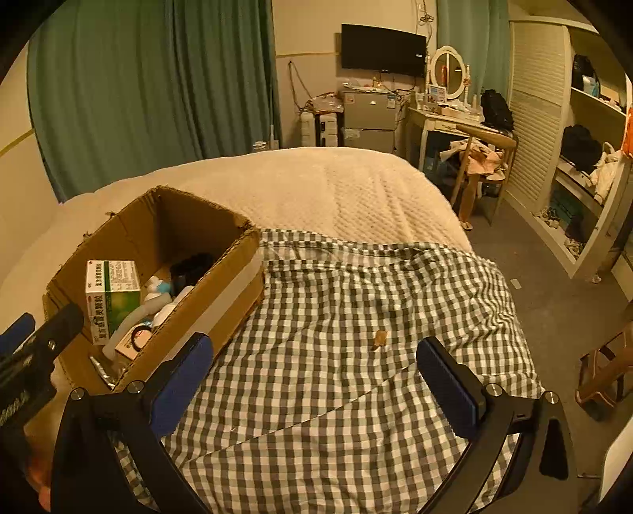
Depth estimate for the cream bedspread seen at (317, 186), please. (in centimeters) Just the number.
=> 49.3
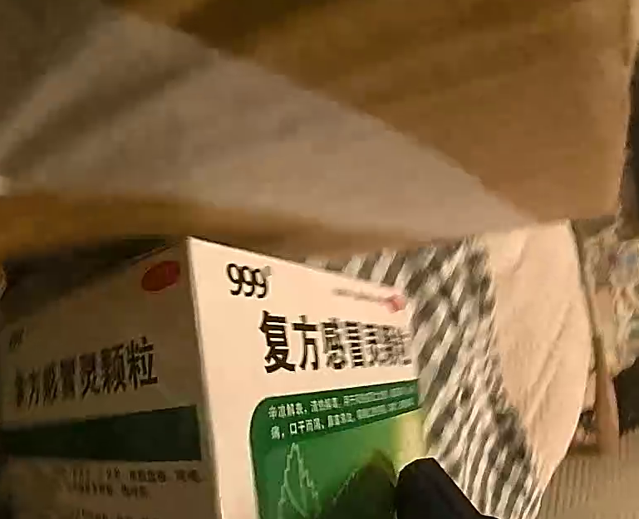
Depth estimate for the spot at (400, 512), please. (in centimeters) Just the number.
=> 10.6
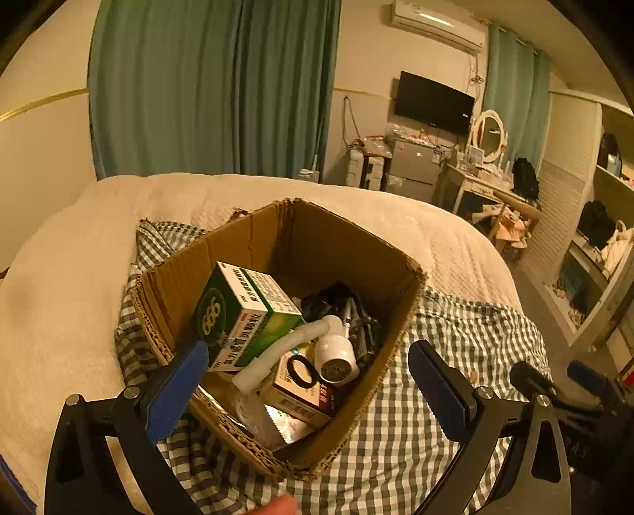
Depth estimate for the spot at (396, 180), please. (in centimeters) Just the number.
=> 172.0
